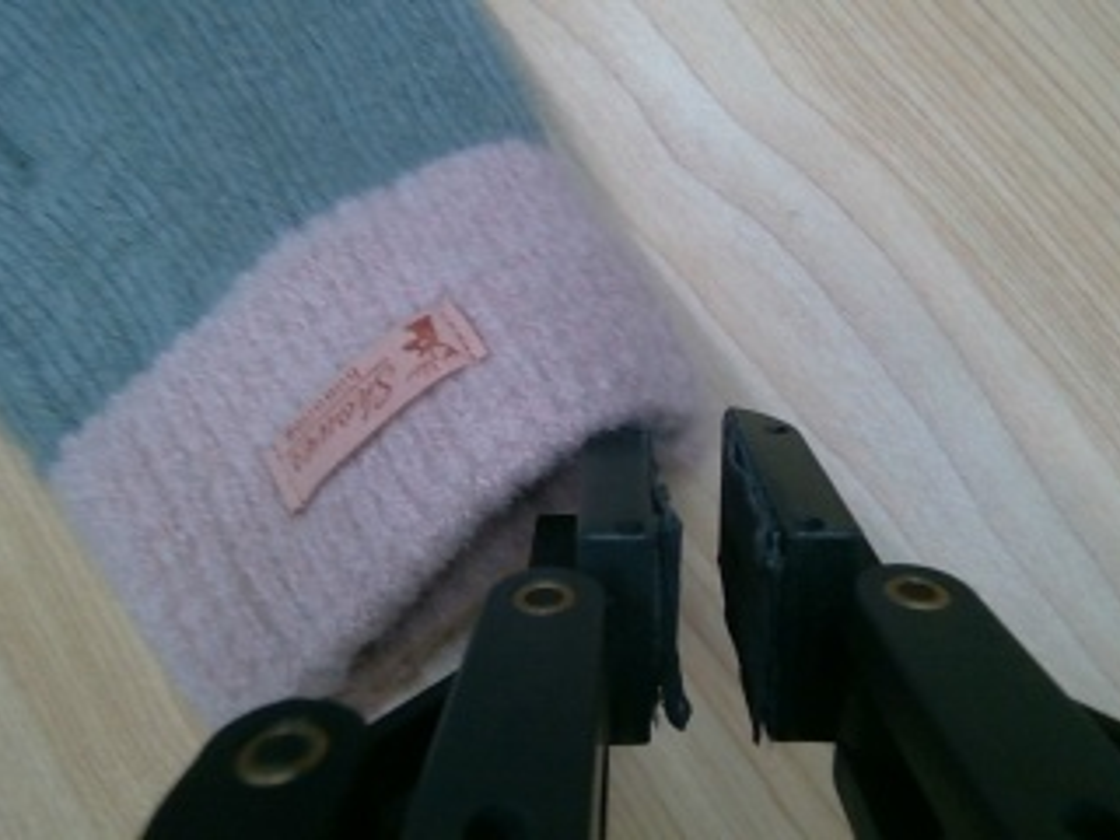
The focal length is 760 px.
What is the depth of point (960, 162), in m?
0.147
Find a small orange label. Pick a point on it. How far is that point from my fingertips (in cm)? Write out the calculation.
Where the fingertips would meet: pixel (682, 464), depth ≈ 11.2 cm
Small orange label: pixel (435, 344), depth ≈ 9.7 cm
Ahead = object depth - fingertip depth = 9.7 - 11.2 = -1.5 cm
Right of the fingertips ≈ -3.2 cm
Down from the fingertips ≈ -1.6 cm
Total distance = √(ahead² + right² + down²) = √((-1.5)² + (-3.2)² + (-1.6)²) = 3.9 cm
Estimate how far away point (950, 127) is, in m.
0.148
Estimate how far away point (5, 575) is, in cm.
12.7
